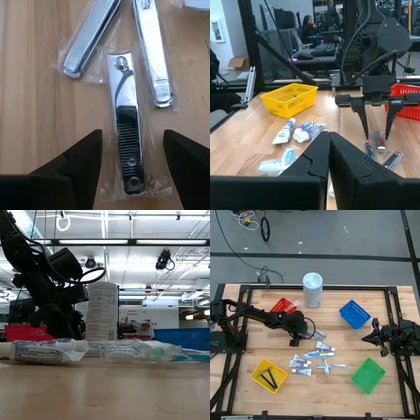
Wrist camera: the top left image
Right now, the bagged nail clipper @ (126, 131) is 0.008 meters from the gripper tips.
